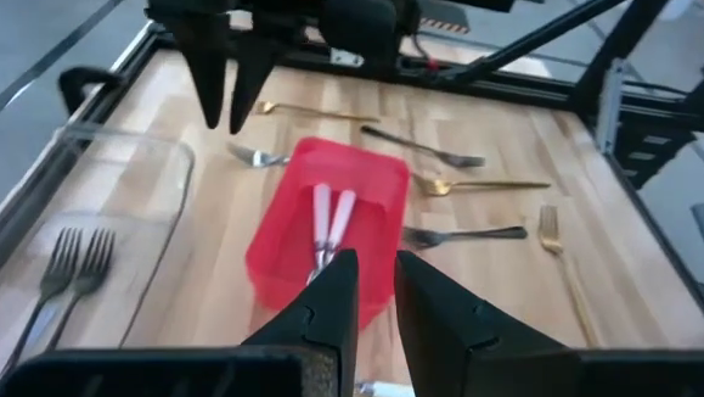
depth of point (659, 147)	752 millimetres
point (332, 224) observed depth	435 millimetres
more remote of point (534, 80) and point (158, 191)	Point (534, 80)
sensor-to-point (465, 367) distance	62 millimetres
measured depth of point (163, 11)	205 millimetres
distance from point (465, 367) to point (534, 80)	767 millimetres
est. distance point (595, 289) to point (659, 147)	476 millimetres
